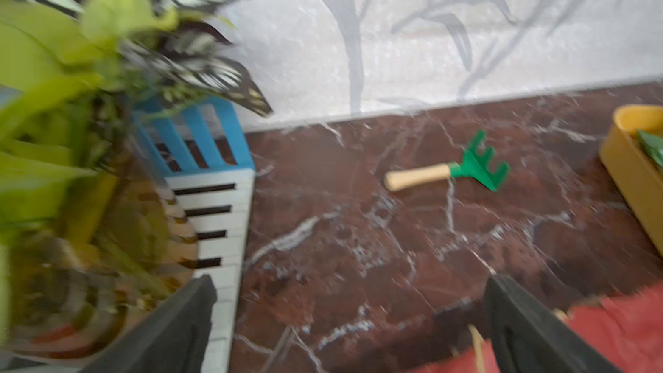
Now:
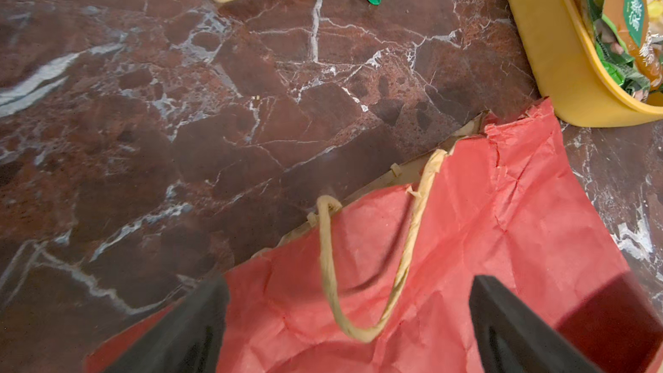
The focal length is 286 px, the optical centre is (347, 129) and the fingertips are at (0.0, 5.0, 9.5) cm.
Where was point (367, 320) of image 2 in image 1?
out of view
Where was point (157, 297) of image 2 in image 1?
out of view
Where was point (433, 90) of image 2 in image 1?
[553, 262]
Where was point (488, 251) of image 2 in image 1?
out of view
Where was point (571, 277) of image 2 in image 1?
out of view
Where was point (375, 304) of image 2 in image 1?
out of view
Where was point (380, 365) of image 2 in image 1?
out of view
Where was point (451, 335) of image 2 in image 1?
out of view
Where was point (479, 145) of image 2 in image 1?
[599, 316]
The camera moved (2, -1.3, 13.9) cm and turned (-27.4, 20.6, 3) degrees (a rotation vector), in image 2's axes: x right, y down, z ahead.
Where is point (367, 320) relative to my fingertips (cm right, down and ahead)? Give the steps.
Match in image 1: out of view, so can't triangulate
Estimated depth ≈ 15.9 cm
Right of the camera ≈ 1.1 cm
Down from the camera ≈ 9.9 cm
From the fingertips = (right, down, depth) - fingertips = (1.1, 9.9, 15.9) - (0.0, 5.0, 9.5) = (1.1, 4.9, 6.4) cm
Would closing now pinch that exact spot? no
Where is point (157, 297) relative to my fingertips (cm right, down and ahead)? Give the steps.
Match in image 1: out of view, so can't triangulate
Estimated depth ≈ 16.3 cm
Right of the camera ≈ -10.9 cm
Down from the camera ≈ 9.0 cm
From the fingertips = (right, down, depth) - fingertips = (-10.9, 9.0, 16.3) - (0.0, 5.0, 9.5) = (-10.9, 4.0, 6.8) cm
Would closing now pinch that exact spot? no
